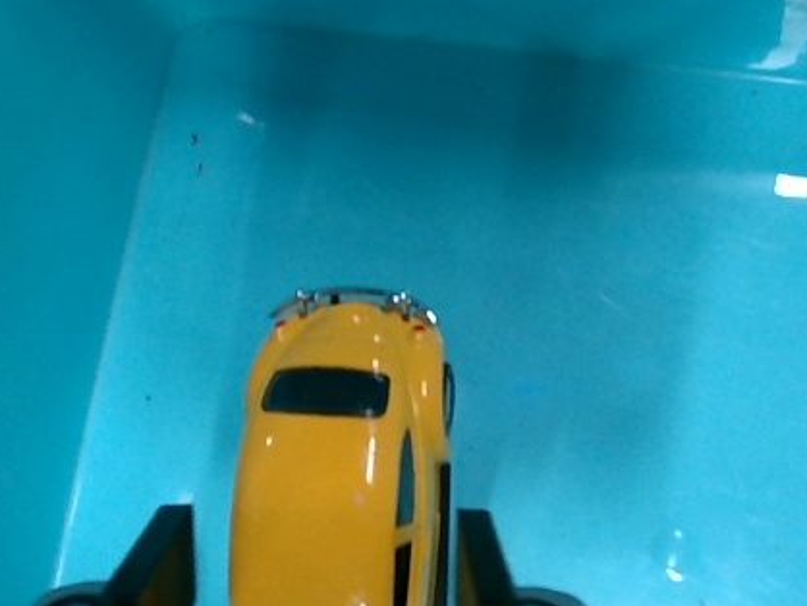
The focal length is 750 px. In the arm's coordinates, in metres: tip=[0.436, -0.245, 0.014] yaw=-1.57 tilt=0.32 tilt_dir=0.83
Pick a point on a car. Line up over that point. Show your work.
Car: pixel (333, 504)
Going straight down, the gripper lands at: (327, 547)
Gap right in the picture ≈ 0.009 m
Gap up in the picture ≈ 0.014 m
Picture right, in the arm's axes = (cos(yaw), sin(yaw)) = (cos(-1.57), sin(-1.57)) = (0.001, -1.000)
Picture up, in the arm's axes = (-sin(yaw), cos(yaw)) = (1.000, 0.001)
Move = gap right · picture right + gap up · picture up = 0.009 · (0.001, -1.000) + 0.014 · (1.000, 0.001) = (0.014, -0.009) m
Goal = tip + move = (0.436, -0.245) + (0.014, -0.009) = (0.450, -0.254) m
Length of the move = √(0.014² + (-0.009)²) = 0.017 m
Lined up before moving (within 0.02 m)? 0.017 < 0.02, so yes
